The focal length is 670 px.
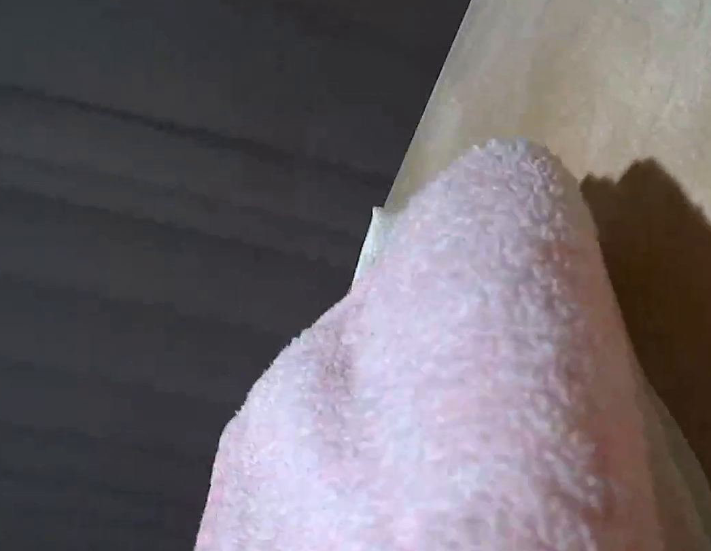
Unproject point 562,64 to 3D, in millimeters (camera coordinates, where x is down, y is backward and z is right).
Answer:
(-76, -249, 74)

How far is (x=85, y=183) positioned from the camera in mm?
1016

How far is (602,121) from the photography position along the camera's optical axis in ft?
0.707

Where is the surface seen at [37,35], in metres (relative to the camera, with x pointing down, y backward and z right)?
(-0.334, -0.891, -0.421)

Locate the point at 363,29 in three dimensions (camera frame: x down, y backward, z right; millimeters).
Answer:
(-323, -918, 13)

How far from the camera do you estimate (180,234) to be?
1.078m

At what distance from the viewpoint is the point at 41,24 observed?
881 millimetres

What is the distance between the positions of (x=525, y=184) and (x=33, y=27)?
923mm

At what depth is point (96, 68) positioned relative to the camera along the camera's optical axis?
0.925 m

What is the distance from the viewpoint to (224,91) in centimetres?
95.7

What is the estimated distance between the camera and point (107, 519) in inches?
62.66

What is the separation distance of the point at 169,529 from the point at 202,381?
598 millimetres

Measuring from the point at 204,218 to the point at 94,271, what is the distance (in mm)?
228

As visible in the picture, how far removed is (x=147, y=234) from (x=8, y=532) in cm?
113.7

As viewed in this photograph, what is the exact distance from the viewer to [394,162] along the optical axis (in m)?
1.034

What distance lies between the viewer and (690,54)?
0.590 feet
